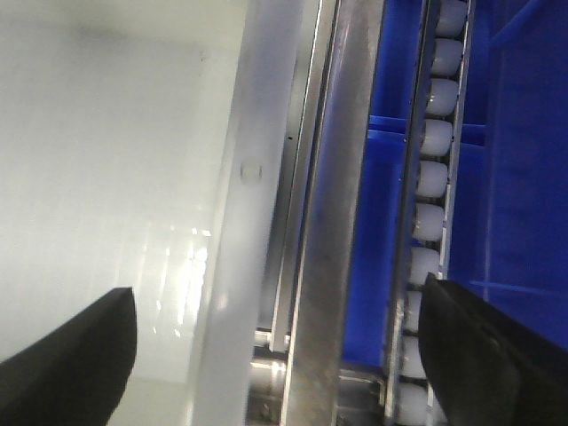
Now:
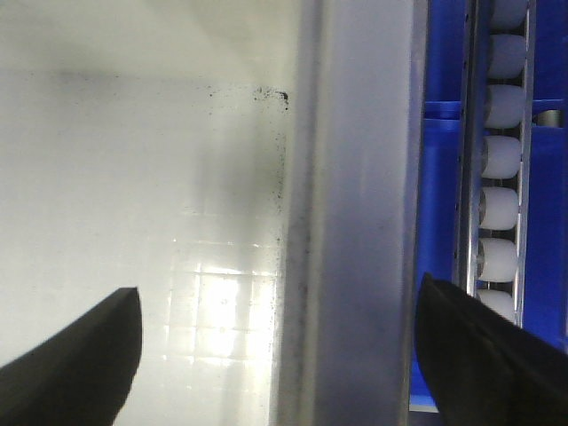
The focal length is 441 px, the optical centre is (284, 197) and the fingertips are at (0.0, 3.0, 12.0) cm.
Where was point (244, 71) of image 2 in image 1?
[230, 41]
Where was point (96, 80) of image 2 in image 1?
[106, 37]
